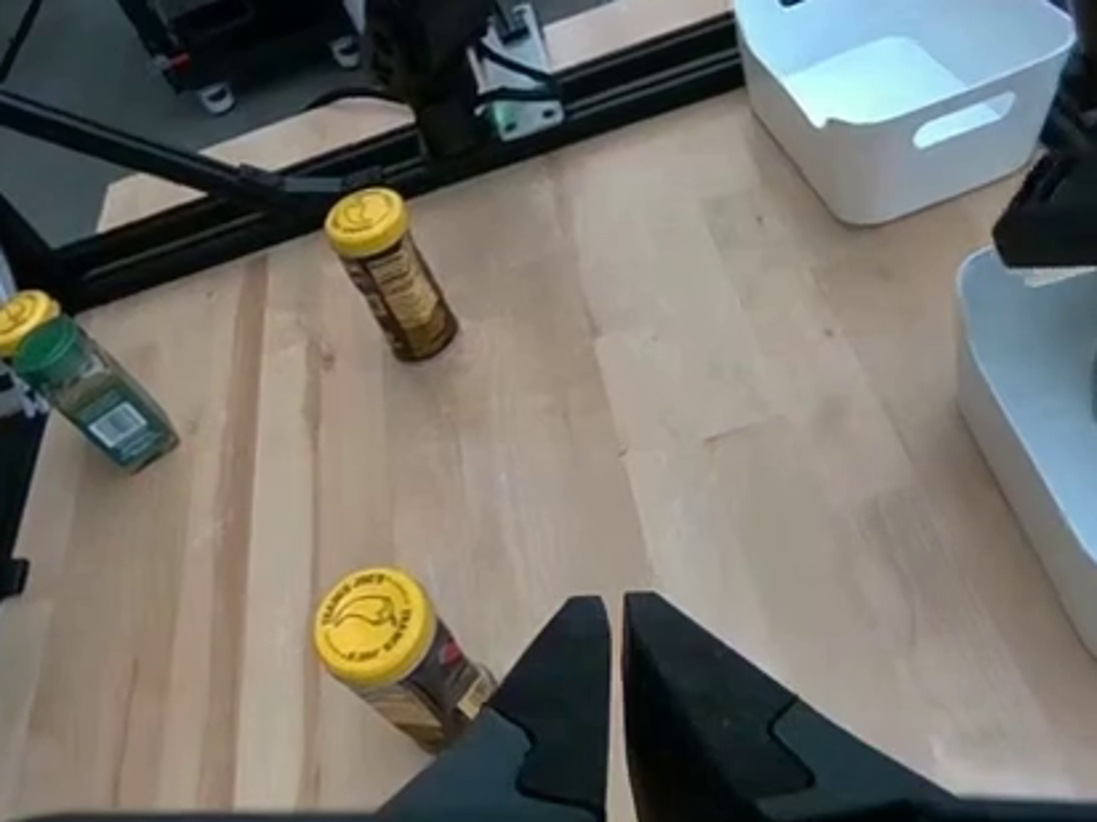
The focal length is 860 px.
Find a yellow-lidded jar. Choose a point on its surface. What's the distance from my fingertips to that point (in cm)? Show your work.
Where the fingertips would meet: pixel (607, 630), depth ≈ 10.9 cm
Yellow-lidded jar: pixel (390, 650), depth ≈ 33.9 cm
Forward = object depth − fingertip depth = 33.9 − 10.9 = 23.0 cm
Right of the fingertips ≈ -6.3 cm
Down from the fingertips ≈ 4.7 cm
Distance = √(forward² + right² + down²) = √(23.0² + (-6.3)² + 4.7²) = 24.3 cm
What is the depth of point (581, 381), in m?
0.529
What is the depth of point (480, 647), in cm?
44.7
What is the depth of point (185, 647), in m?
0.501
